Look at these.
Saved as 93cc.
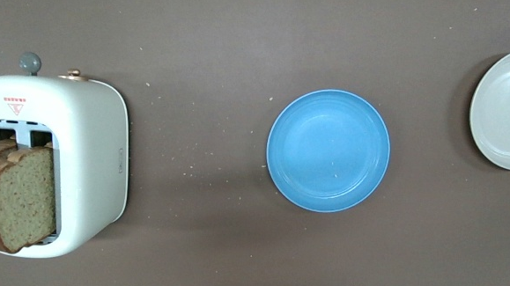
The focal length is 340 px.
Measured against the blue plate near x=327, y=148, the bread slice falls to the left in the image.
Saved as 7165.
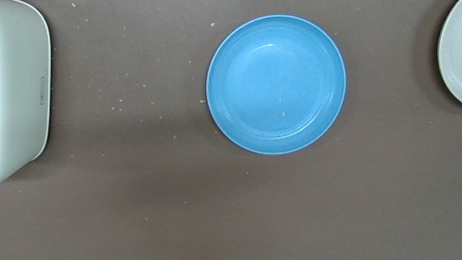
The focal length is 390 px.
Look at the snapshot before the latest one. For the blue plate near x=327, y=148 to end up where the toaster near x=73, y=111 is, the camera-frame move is 12.8 in to the left, 1.3 in up and 6.6 in back.
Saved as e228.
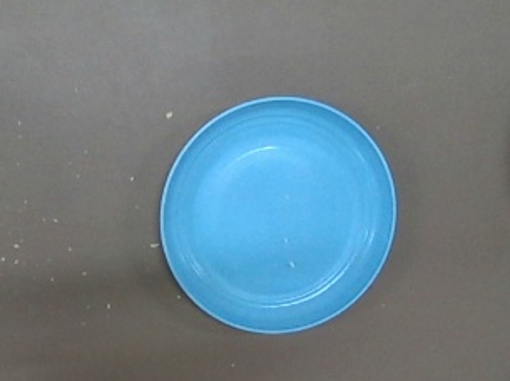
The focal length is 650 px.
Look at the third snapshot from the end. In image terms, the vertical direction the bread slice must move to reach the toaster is up.
